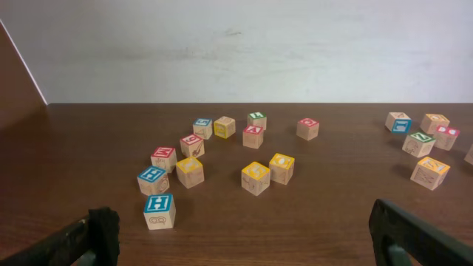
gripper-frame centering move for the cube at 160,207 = Left by 90mm, down by 129mm
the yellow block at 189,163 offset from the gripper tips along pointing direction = 228mm
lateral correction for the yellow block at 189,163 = Left
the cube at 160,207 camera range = 280mm
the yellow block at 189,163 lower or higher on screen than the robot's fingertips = Higher
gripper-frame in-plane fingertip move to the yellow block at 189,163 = Left by 70mm, down by 124mm
